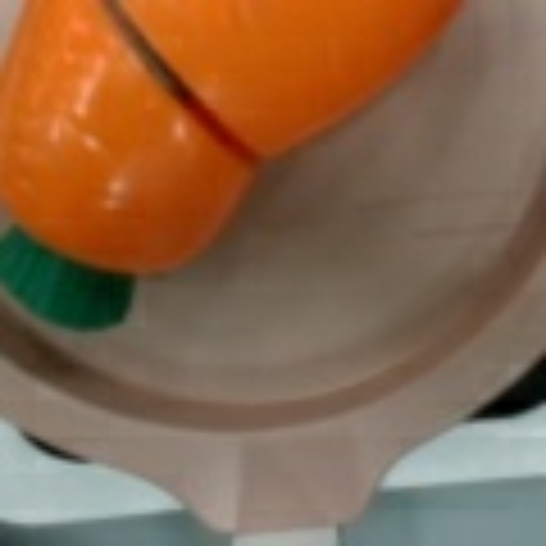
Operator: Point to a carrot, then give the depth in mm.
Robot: x=147, y=147, 80 millimeters
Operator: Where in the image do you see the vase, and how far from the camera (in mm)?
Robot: Vase not visible.
